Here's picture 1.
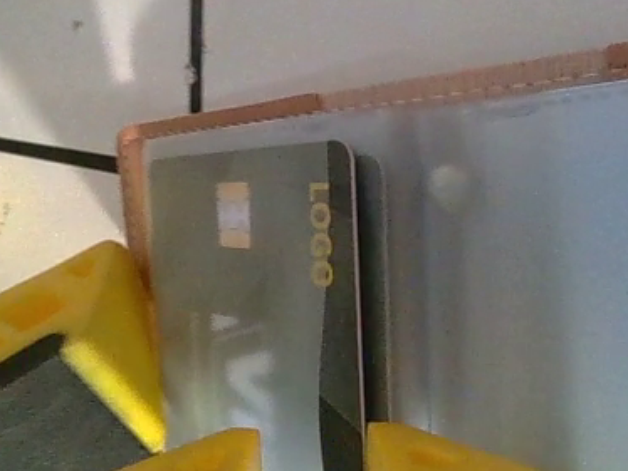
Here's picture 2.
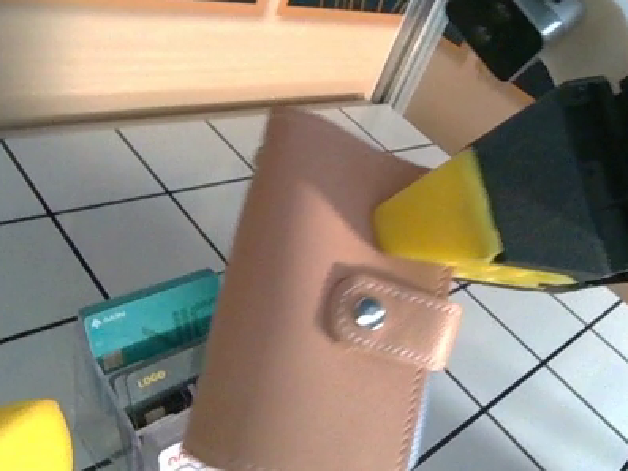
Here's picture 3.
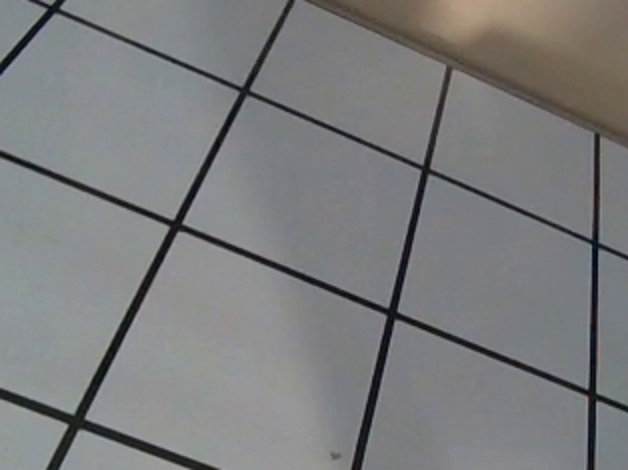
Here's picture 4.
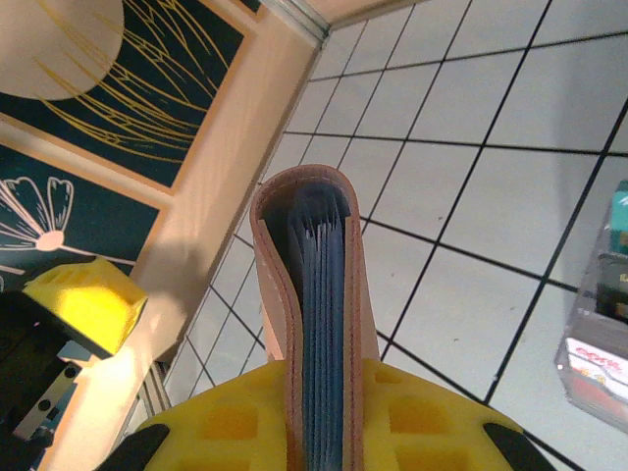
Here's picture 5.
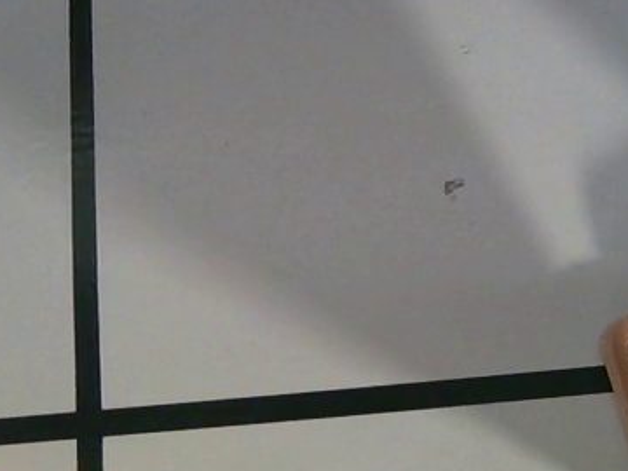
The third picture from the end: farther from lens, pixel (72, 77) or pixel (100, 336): pixel (72, 77)
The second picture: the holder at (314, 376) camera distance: 17.8 cm
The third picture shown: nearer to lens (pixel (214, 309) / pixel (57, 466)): pixel (57, 466)
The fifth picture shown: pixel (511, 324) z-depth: 10.2 cm
